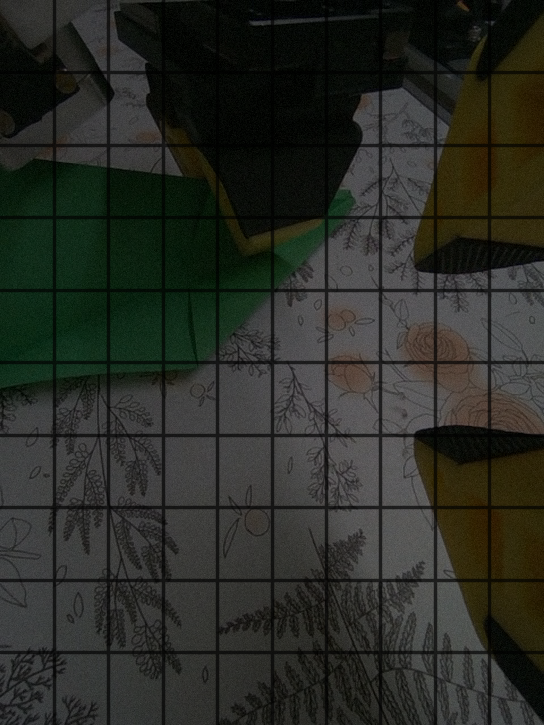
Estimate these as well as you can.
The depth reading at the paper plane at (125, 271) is 6.8 inches.
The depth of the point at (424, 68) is 13.4 inches.
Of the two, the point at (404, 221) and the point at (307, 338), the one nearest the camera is the point at (307, 338).
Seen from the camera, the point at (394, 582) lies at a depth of 5.0 inches.
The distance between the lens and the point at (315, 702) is 4.3 inches.
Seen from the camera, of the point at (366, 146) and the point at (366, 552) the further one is the point at (366, 146).
